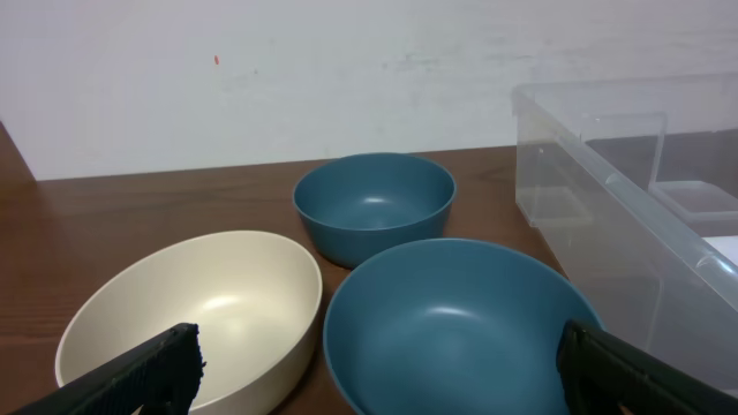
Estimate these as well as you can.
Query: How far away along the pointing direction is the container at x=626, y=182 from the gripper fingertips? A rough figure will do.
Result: The forward distance from the fingertips along the approach axis to the container at x=626, y=182 is 136mm.
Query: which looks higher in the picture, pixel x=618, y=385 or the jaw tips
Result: In the picture, the jaw tips appear higher than pixel x=618, y=385.
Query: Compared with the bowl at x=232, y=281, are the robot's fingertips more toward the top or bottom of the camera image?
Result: The robot's fingertips are nearer the bottom of the camera image than the bowl at x=232, y=281.
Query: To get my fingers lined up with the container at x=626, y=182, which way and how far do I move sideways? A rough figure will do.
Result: Centering the tool tip on the container at x=626, y=182 calls for a sideways translation of 154mm to the right.
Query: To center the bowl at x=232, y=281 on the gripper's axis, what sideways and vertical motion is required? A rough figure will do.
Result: In the gripper frame, pointing the fingers straight at the bowl at x=232, y=281 calls for a shift of 124mm to the left and 134mm down.
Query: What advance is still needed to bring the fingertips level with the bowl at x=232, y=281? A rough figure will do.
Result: Along where the gripper points, the separation between its tips and the bowl at x=232, y=281 is 200mm.
